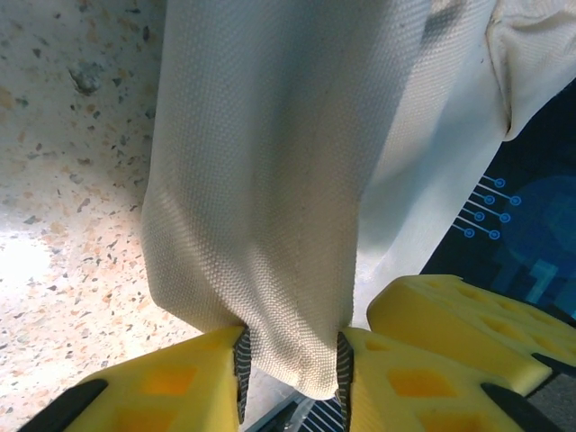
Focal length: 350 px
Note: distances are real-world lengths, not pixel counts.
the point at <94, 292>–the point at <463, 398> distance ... 117mm.
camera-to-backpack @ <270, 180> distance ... 95mm.
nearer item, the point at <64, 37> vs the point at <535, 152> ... The point at <64, 37>.
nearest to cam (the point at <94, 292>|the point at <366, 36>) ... The point at <366, 36>.
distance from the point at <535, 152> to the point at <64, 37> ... 771mm.
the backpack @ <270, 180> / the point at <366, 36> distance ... 41mm.
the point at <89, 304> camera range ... 123mm.
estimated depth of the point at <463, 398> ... 58mm.
